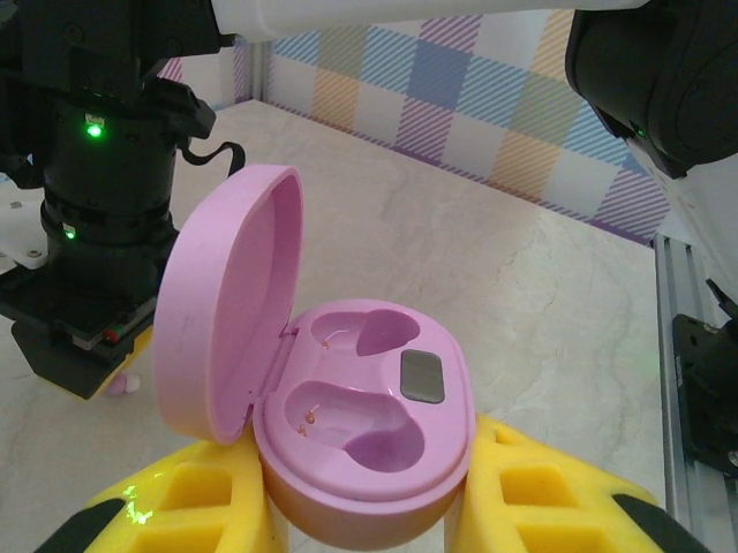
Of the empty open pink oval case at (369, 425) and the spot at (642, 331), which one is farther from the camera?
the spot at (642, 331)
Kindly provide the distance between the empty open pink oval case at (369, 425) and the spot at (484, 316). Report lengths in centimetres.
39.9 cm
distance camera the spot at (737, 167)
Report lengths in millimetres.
223 mm
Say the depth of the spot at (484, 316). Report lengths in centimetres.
46.0 cm
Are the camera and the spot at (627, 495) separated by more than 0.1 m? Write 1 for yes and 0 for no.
0
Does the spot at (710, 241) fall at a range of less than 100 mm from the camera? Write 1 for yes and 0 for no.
0
